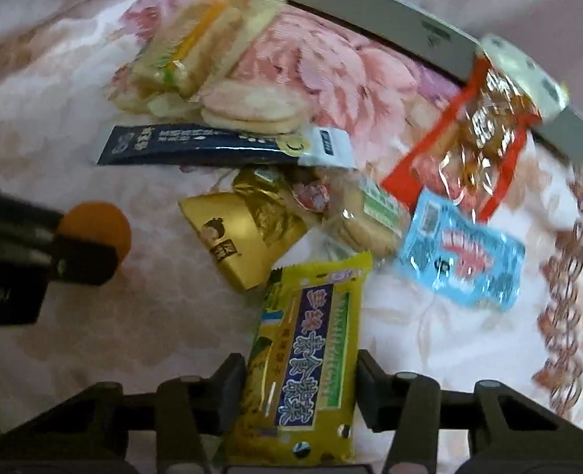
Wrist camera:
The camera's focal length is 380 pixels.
> please estimate depth for the spot at pixel (115, 154)
Report lengths in centimetres.
around 22.5 cm
> what's the gap in depth from the spot at pixel (394, 288) to the spot at pixel (532, 144)
Report lengths in centimetres.
around 3.8 cm
> What's the distance between the spot at pixel (237, 182) and the spot at pixel (254, 130)? Report lengths in centimetres.
around 3.5 cm
> Please report the distance between the lens and the spot at pixel (237, 182). Report lengths in centimetres.
around 24.3 cm
> Let me know whether the spot at pixel (28, 152) is farther from the camera than 50 cm. Write 1 for yes and 0 for no.
0
> Give me the depth of the spot at pixel (254, 130). Report lengths in centimetres.
around 23.7 cm
> depth of the spot at pixel (262, 138)
Report lengths in centimetres.
around 23.9 cm
